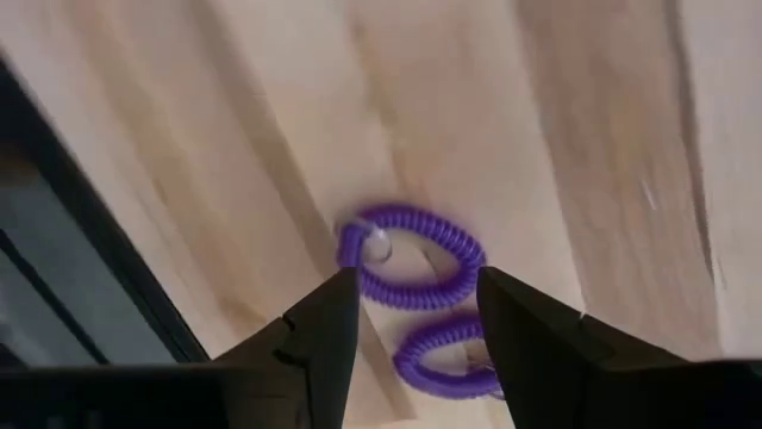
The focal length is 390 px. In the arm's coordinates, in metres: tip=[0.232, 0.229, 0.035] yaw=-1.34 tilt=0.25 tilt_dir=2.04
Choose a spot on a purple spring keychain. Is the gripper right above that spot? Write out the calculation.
Purple spring keychain: at (389, 216)
Spot straight below the gripper: (437, 226)
Error right in the image ≈ -0.018 m
Error up in the image ≈ 0.002 m
Image right, in the arm's axes = (cos(yaw), sin(yaw)) = (cos(-1.34), sin(-1.34)) = (0.229, -0.973)
Image up, in the arm's axes = (-sin(yaw), cos(yaw)) = (0.973, 0.229)
Move = error right × image right + error up × image up = -0.018 × (0.229, -0.973) + 0.002 × (0.973, 0.229) = (-0.002, 0.018) m
Target = tip + move = (0.232, 0.229) + (-0.002, 0.018) = (0.230, 0.247) m
Length of the move = √((-0.002)² + 0.018²) = 0.018 m
Lined up (within 0.02 m)? 0.018 < 0.02, so yes
